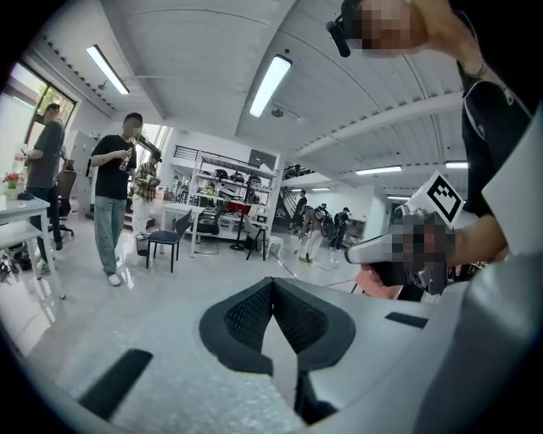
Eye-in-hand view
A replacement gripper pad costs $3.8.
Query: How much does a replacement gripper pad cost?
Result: A replacement gripper pad costs $3.8.
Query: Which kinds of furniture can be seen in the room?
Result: Chairs, tables and shelves
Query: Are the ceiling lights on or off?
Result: On
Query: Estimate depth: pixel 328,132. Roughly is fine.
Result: Its depth is about 8 ft.
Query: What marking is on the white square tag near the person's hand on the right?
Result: It has a black-and-white blocky pattern like a fiducial marker.
